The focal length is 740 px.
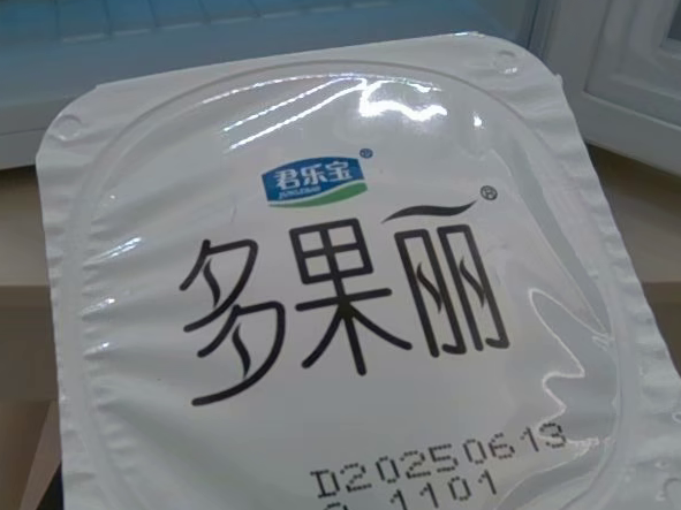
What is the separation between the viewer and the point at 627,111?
41.5 centimetres

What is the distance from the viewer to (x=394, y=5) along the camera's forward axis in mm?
485

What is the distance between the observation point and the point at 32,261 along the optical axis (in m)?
0.367

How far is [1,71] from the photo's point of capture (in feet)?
1.330

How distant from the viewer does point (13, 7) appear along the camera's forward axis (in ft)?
1.530

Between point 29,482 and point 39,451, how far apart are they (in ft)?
0.148

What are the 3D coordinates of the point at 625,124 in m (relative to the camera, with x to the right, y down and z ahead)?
(0.149, -0.068, 0.418)

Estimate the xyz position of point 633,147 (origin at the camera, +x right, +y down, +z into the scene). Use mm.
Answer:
(154, -56, 421)

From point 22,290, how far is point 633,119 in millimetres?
326

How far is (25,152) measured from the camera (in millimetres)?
403

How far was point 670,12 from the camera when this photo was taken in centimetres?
39.3

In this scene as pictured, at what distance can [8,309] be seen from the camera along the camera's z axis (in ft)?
1.195

